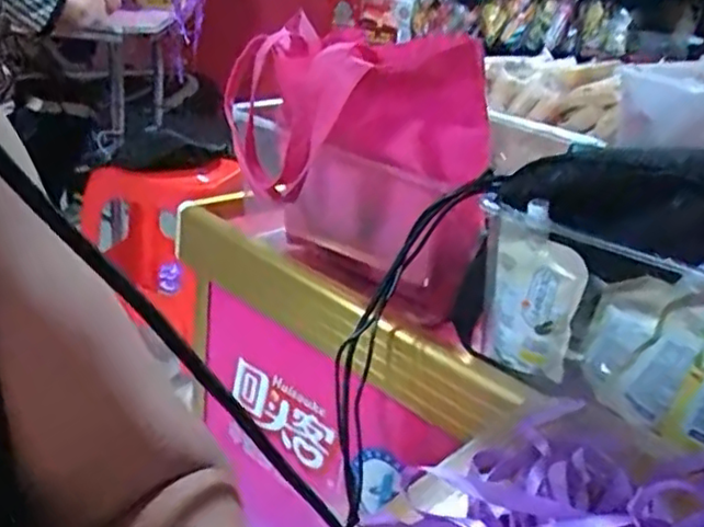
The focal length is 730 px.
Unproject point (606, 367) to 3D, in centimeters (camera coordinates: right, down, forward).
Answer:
(19.9, 8.2, 57.0)

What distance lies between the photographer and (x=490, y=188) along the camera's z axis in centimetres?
57.3

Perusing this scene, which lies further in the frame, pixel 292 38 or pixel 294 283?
pixel 294 283

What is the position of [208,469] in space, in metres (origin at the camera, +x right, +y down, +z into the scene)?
(-0.055, 0.079, 0.275)

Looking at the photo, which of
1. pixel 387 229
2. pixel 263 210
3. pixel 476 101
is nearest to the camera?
pixel 476 101

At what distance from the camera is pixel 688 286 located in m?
0.483

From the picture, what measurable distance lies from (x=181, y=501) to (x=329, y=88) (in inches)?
15.67

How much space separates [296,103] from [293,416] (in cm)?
33.5

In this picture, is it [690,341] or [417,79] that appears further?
[417,79]

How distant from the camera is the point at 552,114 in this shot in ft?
2.848

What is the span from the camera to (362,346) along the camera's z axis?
63.1cm

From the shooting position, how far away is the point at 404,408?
629mm

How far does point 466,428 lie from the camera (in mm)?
583

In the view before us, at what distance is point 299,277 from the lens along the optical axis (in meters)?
0.698

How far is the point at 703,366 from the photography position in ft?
1.628

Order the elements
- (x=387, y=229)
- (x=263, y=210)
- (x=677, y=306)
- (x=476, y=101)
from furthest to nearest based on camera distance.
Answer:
(x=263, y=210), (x=387, y=229), (x=476, y=101), (x=677, y=306)

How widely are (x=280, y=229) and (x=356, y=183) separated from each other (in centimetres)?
12.0

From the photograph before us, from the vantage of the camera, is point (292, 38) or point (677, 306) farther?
point (292, 38)

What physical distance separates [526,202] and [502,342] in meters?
0.121

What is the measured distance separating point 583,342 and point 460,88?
0.228 m

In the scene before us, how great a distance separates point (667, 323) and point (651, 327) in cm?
1.0

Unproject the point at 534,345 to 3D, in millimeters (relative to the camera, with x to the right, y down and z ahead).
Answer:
(140, 63, 558)

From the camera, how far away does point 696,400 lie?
1.665 ft
